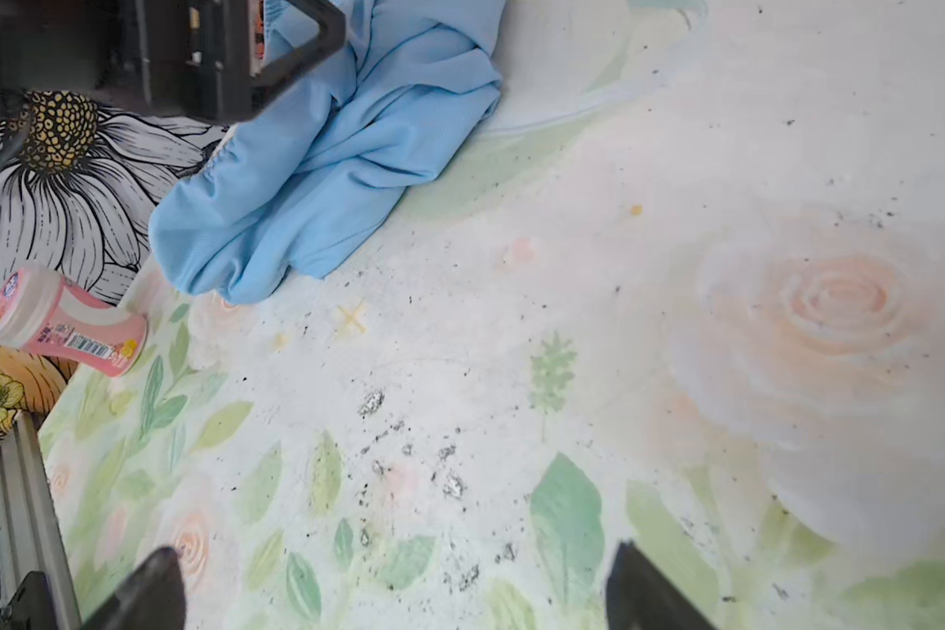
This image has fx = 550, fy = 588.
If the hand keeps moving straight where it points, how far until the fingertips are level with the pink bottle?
30.7 centimeters
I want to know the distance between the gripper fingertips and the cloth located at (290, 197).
29.5 centimeters
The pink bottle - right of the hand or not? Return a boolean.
false
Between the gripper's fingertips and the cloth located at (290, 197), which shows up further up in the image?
the cloth located at (290, 197)
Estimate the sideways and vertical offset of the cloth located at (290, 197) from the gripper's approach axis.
6.5 centimeters to the left and 4.3 centimeters down
